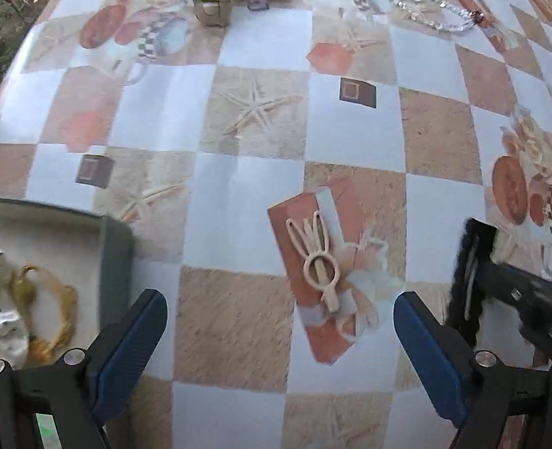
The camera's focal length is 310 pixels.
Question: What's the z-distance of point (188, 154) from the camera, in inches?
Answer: 6.9 in

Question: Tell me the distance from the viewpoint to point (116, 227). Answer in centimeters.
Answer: 14.1 cm

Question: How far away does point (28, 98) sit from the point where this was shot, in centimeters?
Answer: 17.5 cm

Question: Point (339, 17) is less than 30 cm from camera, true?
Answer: Yes

